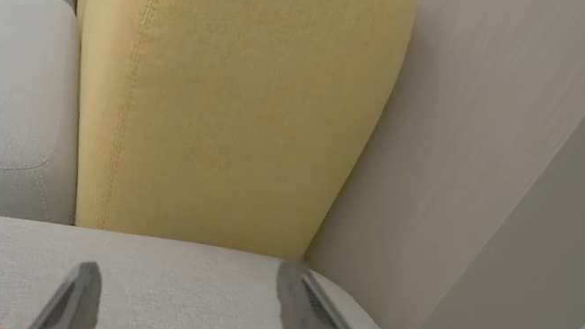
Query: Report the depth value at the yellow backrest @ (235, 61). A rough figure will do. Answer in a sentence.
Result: It's roughly 43 cm from the lens.
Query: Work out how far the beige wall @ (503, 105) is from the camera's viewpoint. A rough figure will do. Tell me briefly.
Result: Close to 45 cm.
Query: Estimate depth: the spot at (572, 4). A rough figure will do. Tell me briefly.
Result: Roughly 42 cm from the viewpoint.
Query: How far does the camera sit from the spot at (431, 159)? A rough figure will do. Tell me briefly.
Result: Approximately 50 cm.
